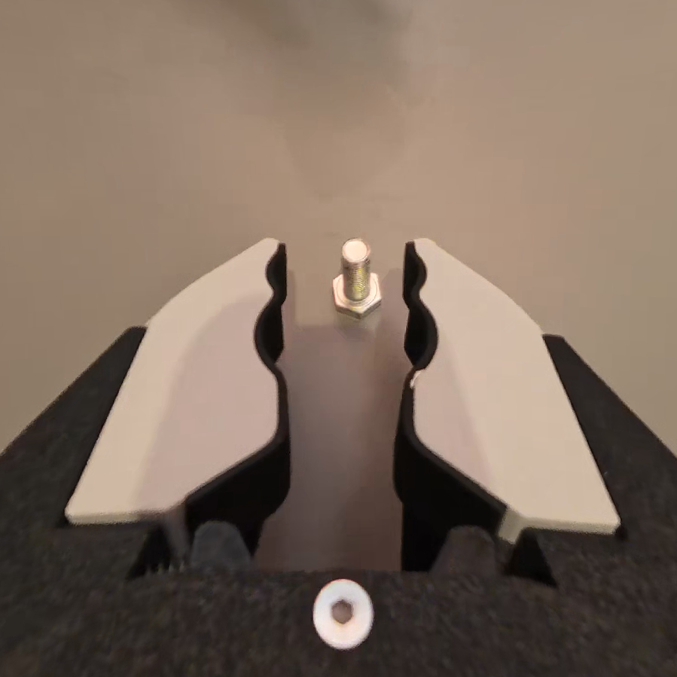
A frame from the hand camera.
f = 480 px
What's the z-distance of point (112, 169) from the camera?
[A] 20.0 cm [B] 36.7 cm
-> [A]
depth of point (212, 632)
[A] 5.2 cm [B] 3.4 cm [C] 2.3 cm [D] 1.5 cm
-> [A]
How far does point (467, 491) lie from the point of view of this shot?
[A] 6.8 cm [B] 4.9 cm [C] 3.5 cm
-> [A]
point (639, 309) or point (309, 655) nearer to camera
[A] point (639, 309) [B] point (309, 655)
-> [B]
Next, the distance between point (112, 169) and point (639, 309).
[A] 10.5 cm [B] 2.5 cm [C] 5.1 cm [D] 21.6 cm
-> [D]
Can you tell how far point (524, 304) is from the camera?
[A] 17.3 cm [B] 4.9 cm [C] 7.4 cm [D] 11.3 cm
-> [A]
